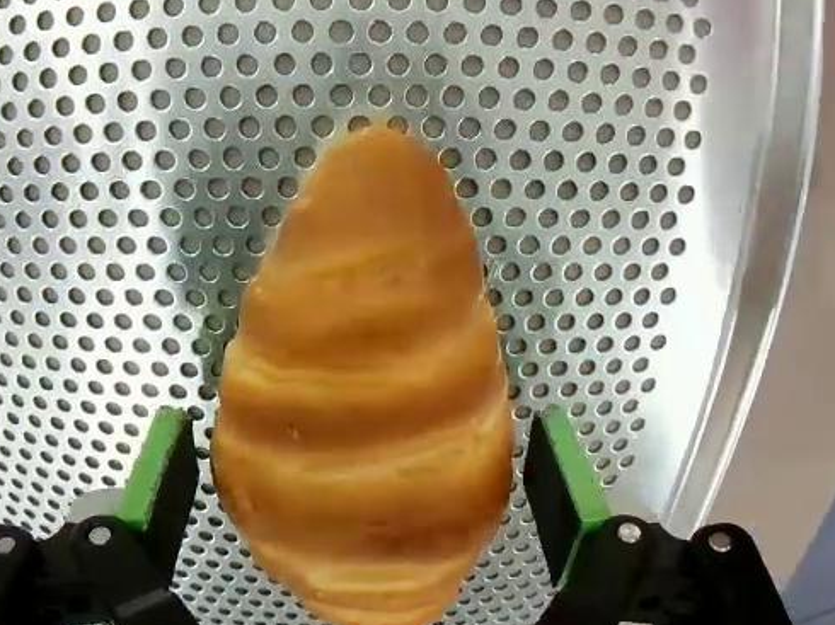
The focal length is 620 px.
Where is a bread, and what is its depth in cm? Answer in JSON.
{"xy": [362, 440], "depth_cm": 11.2}
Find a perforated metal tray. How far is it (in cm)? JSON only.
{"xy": [96, 45], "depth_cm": 12.8}
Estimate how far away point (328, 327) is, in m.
0.114
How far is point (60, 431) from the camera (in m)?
0.165
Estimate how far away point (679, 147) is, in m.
0.135
